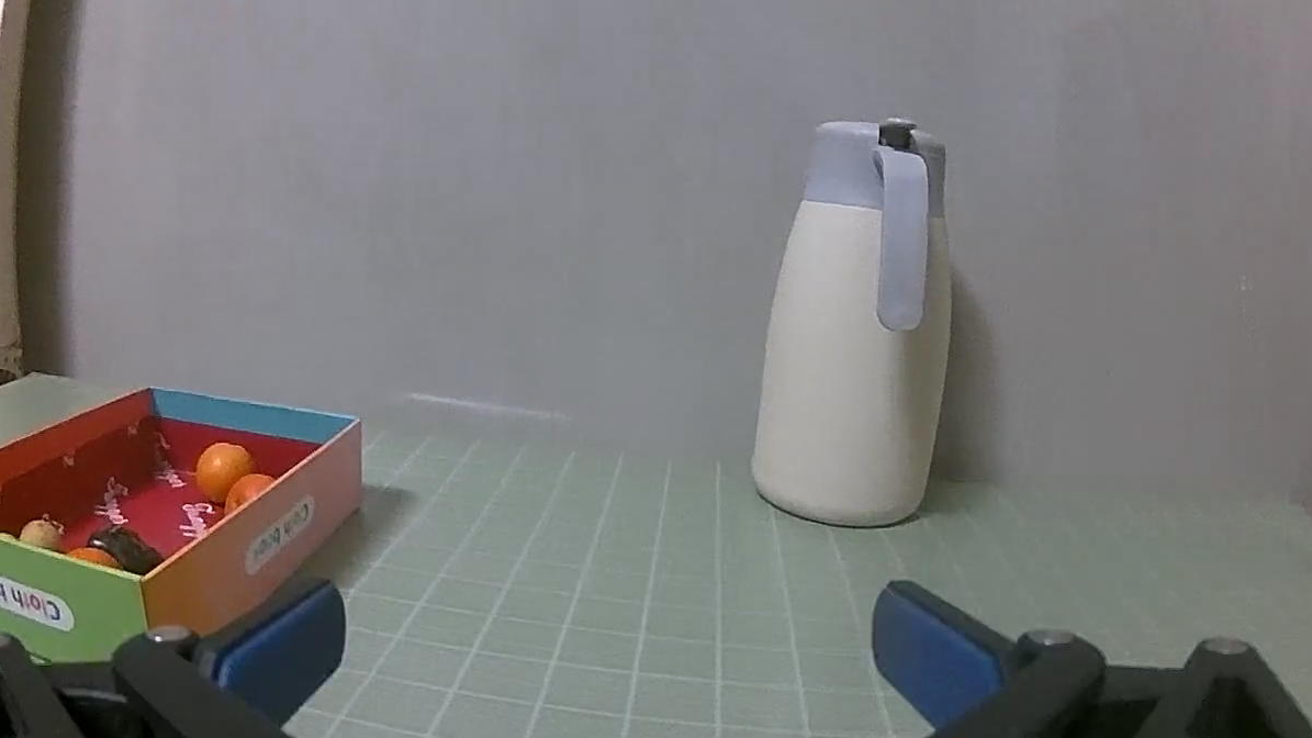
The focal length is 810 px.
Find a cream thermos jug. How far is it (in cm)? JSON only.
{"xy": [858, 330], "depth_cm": 48.8}
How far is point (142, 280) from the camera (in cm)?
69.9
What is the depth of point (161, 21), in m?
0.641
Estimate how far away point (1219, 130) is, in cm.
54.0
